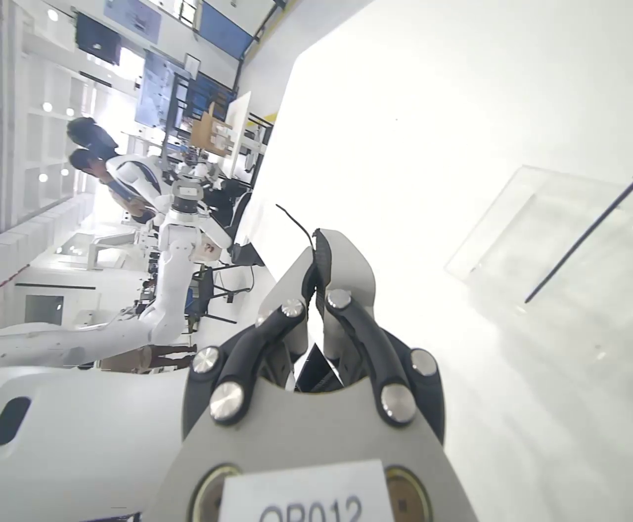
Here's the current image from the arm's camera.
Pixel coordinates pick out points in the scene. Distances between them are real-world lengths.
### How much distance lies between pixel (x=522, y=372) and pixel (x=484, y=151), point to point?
0.196 meters

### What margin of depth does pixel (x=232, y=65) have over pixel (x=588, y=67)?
4.023 meters

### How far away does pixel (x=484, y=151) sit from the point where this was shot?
0.217 meters

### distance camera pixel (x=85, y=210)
4.167 meters

